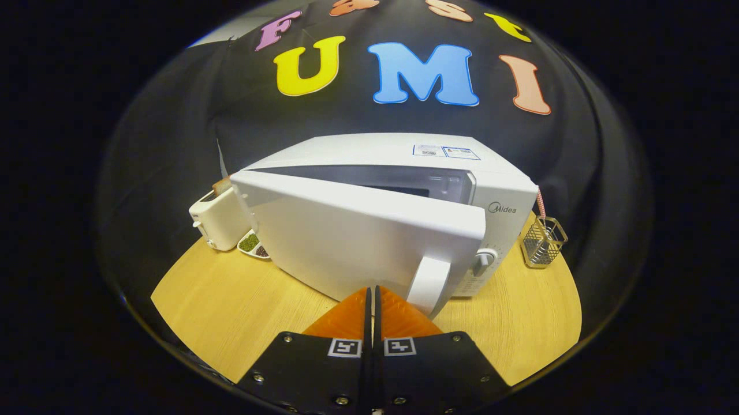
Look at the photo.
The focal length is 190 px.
Q: how far away is the microwave near <462, 173> from the camera in this shot
A: 158 millimeters, roughly.
Q: how far away is the surface at <248, 187> from the camera in this shot
A: 193 millimeters, roughly.
Q: how far away is the handle near <428, 285> from the camera in this shot
A: 110 millimeters, roughly.
